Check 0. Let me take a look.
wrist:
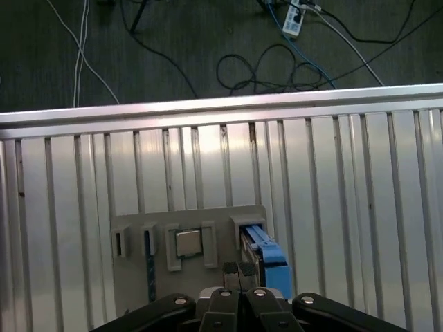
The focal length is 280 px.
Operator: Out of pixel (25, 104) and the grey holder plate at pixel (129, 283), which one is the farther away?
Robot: pixel (25, 104)
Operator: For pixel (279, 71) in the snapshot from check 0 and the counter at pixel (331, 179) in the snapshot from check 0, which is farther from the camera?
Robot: pixel (279, 71) in the snapshot from check 0
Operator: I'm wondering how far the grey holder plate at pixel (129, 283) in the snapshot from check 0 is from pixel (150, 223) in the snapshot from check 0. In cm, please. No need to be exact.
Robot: 9
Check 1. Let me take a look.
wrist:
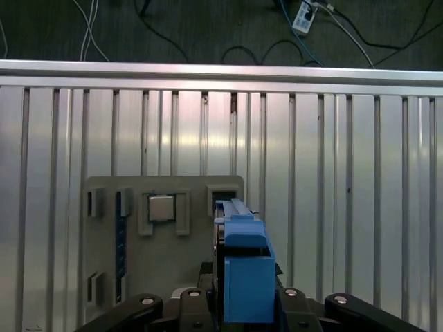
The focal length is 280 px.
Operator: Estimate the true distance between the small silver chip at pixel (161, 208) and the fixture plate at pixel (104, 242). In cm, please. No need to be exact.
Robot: 9
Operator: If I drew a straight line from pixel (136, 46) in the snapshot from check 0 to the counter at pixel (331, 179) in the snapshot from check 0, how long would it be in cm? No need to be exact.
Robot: 113
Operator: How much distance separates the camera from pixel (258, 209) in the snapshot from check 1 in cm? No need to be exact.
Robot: 37
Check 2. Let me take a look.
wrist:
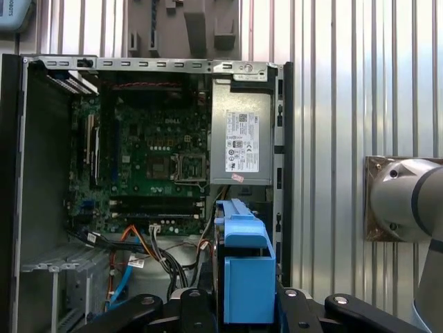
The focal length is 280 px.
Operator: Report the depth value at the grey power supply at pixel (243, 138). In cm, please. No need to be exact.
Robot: 35
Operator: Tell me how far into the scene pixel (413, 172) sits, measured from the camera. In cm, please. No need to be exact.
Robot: 45
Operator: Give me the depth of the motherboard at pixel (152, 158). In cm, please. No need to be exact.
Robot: 49
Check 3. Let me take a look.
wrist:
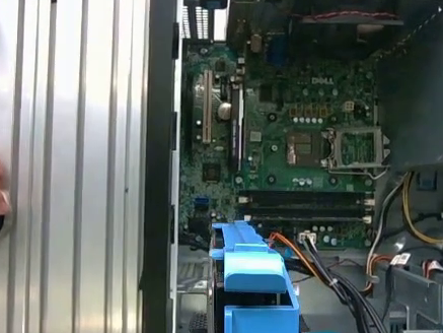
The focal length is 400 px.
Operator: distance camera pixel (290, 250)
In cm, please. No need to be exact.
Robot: 44
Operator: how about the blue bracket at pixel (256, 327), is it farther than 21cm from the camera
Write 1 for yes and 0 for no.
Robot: 0
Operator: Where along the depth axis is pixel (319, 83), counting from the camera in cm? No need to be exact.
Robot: 49
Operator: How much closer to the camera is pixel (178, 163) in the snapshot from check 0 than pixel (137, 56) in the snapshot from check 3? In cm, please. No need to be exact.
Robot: 13
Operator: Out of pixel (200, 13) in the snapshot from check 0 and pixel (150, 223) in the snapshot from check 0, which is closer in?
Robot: pixel (150, 223) in the snapshot from check 0
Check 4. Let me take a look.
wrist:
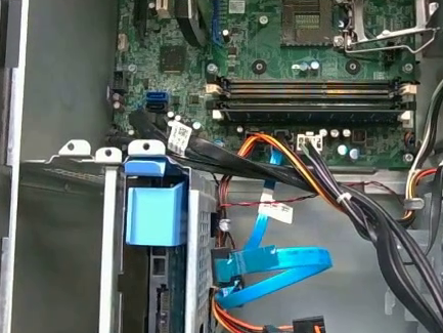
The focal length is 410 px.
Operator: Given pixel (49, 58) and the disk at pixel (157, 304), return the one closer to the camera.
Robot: disk at pixel (157, 304)
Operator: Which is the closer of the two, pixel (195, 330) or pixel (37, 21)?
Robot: pixel (195, 330)
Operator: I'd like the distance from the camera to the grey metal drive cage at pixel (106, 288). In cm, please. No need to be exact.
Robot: 19
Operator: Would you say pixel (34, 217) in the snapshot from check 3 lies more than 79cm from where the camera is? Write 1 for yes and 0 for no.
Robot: 0
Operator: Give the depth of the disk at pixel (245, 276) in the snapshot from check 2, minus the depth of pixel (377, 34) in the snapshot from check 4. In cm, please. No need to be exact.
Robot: -21
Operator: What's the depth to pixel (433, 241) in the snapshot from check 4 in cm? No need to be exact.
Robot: 23
